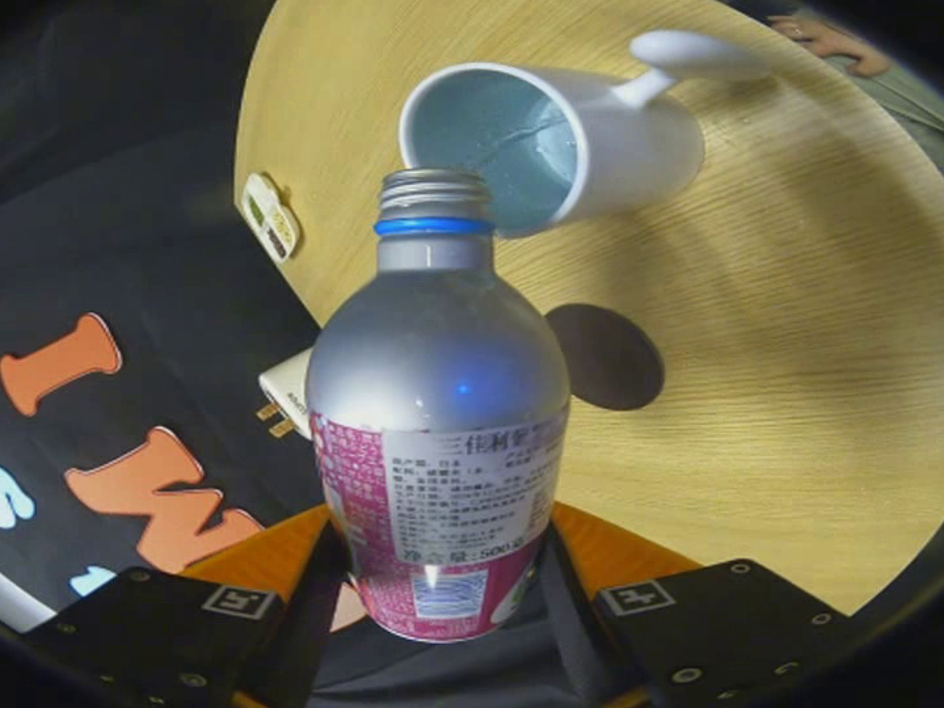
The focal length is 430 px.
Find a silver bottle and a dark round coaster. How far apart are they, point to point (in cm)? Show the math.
Silver bottle: at (434, 393), depth ≈ 8.1 cm
Dark round coaster: at (611, 357), depth ≈ 23.6 cm
Gap in the image plane ≈ 10.8 cm
Depth gap = 23.6 - 8.1 = 15.5 cm
Total distance = √(gap in the image plane² + depth gap²) = √(10.8² + 15.5²) = 18.9 cm
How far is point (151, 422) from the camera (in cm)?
59.9
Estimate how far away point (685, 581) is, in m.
0.07
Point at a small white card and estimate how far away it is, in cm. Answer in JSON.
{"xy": [270, 216], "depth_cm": 46.3}
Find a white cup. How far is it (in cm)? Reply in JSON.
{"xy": [552, 138], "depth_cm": 15.0}
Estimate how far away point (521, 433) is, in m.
0.09
